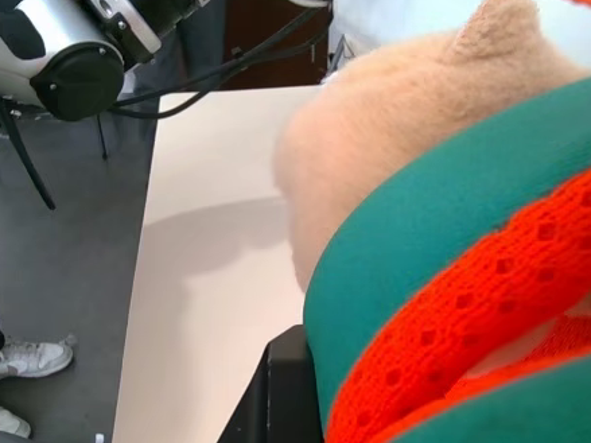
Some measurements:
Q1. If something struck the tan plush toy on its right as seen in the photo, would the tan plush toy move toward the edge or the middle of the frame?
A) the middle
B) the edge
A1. A

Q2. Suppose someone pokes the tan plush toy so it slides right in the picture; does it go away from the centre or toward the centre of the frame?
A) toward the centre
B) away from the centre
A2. B

